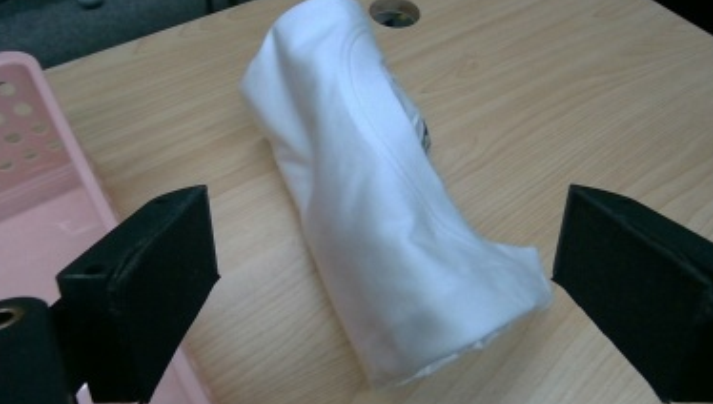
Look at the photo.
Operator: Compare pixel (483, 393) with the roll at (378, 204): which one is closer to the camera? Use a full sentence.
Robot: Between pixel (483, 393) and the roll at (378, 204), the one that comes first in depth is the roll at (378, 204).
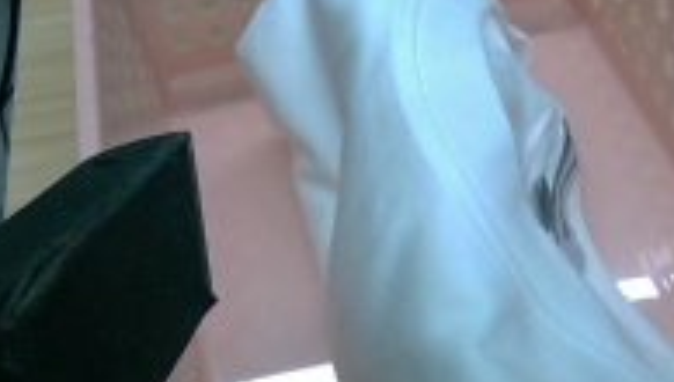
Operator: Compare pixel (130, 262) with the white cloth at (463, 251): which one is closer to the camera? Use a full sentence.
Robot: Between pixel (130, 262) and the white cloth at (463, 251), the one that comes first in depth is pixel (130, 262).
